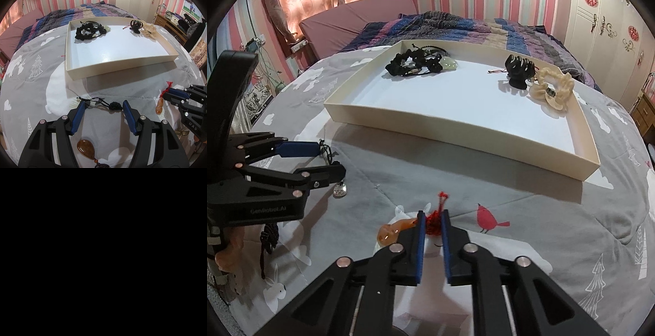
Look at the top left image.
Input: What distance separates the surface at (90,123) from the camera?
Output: 11.1 centimeters
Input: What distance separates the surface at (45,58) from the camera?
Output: 16.5 centimeters
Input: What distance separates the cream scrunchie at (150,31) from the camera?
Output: 23.0 centimeters
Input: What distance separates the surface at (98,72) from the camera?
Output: 13.9 centimeters
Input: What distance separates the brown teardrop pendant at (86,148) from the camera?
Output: 8.6 centimeters
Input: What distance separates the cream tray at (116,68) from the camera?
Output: 14.4 centimeters
